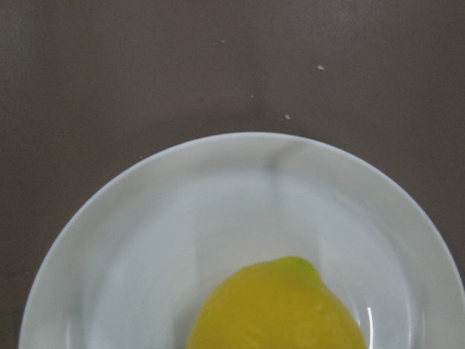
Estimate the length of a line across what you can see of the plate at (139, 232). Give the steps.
True span ≈ 16.0 cm
Opposite edges: (55, 241), (443, 241)
Apparent span = 443 − 55 = 388 px
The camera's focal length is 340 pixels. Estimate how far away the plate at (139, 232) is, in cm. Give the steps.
Depth = focal length × true span ÷ apparent span = 340 × 16.0 ÷ 388 = 14.0 cm
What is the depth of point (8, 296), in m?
0.150
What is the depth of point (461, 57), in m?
0.163
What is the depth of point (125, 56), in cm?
15.2
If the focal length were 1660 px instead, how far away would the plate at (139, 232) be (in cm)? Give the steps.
Depth = focal length × true span ÷ apparent span = 1660 × 16.0 ÷ 388 = 68.5 cm
